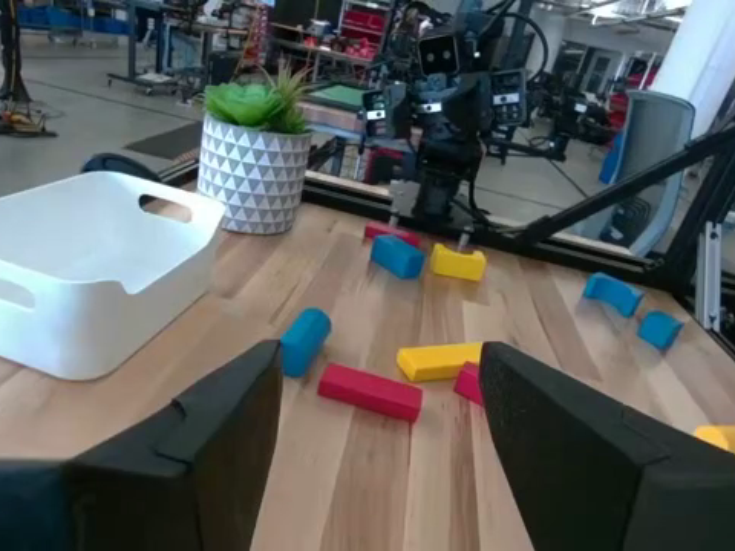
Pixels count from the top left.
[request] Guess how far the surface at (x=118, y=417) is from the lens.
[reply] Around 30.5 centimeters.
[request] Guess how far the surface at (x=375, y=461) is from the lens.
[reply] Around 32.2 centimeters.
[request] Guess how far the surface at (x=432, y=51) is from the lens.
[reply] Around 57.8 centimeters.
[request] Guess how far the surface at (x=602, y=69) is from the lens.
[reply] Around 381.8 centimeters.
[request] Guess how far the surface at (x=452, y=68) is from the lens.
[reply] Around 57.3 centimeters.
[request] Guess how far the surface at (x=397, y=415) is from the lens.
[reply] Around 36.5 centimeters.
